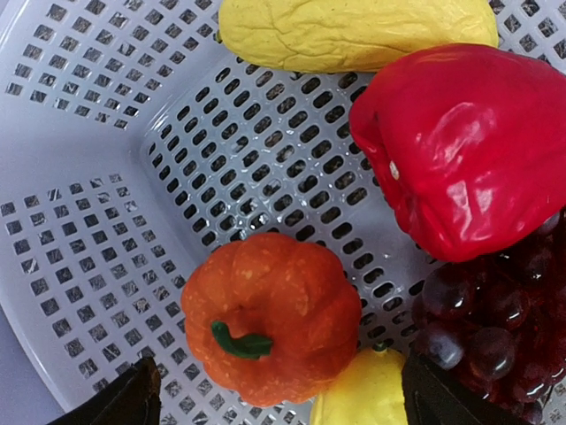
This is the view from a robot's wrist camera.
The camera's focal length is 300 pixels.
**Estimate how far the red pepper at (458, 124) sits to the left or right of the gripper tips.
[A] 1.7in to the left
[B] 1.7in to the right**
[B] 1.7in to the right

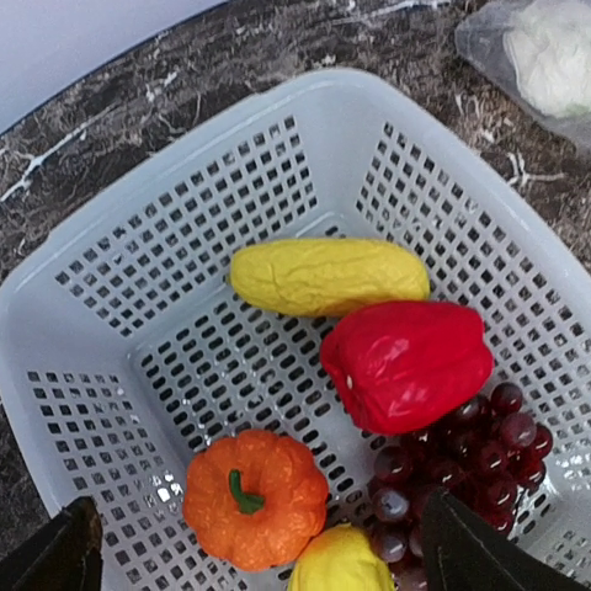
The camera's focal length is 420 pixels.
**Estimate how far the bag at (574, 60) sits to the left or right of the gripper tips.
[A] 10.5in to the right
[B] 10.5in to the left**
[A] 10.5in to the right

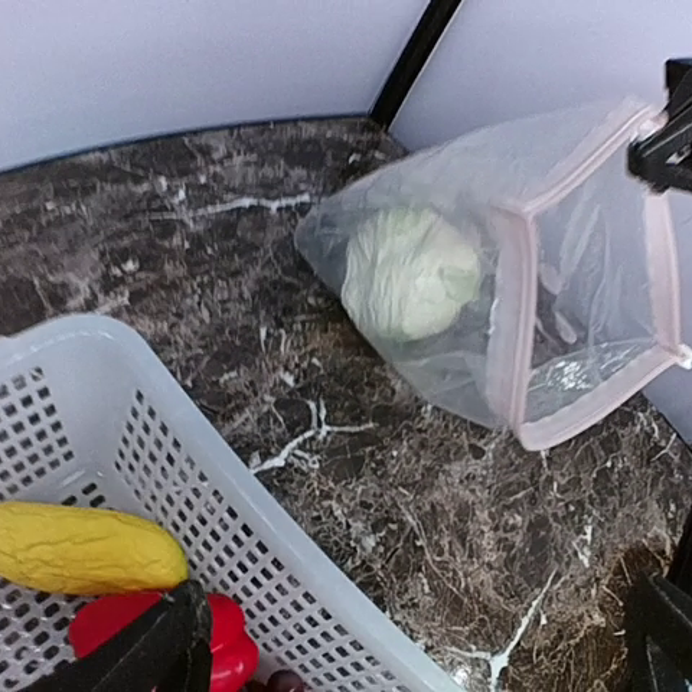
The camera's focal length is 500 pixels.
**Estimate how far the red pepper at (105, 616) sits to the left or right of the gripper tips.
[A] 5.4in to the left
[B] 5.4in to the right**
[A] 5.4in to the left

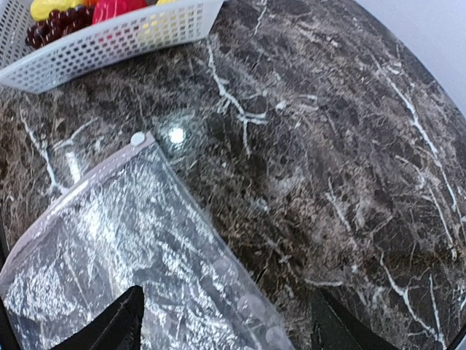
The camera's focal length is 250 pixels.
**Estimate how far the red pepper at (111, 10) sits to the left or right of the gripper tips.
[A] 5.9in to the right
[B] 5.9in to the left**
[B] 5.9in to the left

